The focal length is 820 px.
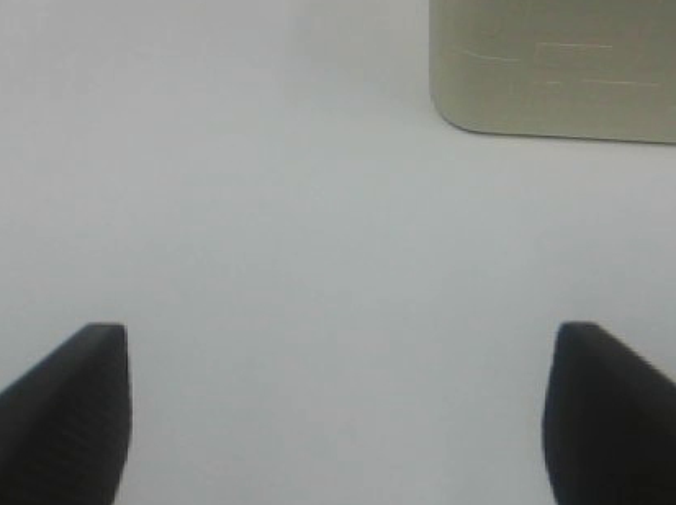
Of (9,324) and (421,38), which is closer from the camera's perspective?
(9,324)

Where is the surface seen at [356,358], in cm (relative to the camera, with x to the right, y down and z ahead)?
(0.8, 4.9, 39.1)

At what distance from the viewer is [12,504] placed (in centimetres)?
8.3

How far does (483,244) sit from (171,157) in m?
0.178

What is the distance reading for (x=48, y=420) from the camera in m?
0.092

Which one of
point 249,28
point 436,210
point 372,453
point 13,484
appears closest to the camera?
point 13,484

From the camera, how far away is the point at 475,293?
0.409 metres

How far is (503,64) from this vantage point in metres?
0.409

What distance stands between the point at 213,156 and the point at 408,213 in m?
0.115

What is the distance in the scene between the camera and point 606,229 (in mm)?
428

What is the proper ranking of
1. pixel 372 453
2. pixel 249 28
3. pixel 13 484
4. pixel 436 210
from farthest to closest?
pixel 249 28
pixel 436 210
pixel 372 453
pixel 13 484

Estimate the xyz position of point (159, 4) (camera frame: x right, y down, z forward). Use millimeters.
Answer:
(-117, -163, 526)

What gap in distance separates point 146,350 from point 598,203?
244 millimetres

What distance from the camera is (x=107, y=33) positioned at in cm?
51.1

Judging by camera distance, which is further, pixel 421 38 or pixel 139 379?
pixel 421 38

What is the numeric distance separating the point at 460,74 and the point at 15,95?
0.261m

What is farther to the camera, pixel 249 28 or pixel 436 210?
pixel 249 28

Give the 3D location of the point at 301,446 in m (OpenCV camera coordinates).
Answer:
(-0.016, 0.084, 0.369)

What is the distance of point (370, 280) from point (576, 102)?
0.145 metres

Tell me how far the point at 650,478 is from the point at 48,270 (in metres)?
0.370

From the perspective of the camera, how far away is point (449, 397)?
38.0 cm

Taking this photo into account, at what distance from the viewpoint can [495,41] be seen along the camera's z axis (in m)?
0.395

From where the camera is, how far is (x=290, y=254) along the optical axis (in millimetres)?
422
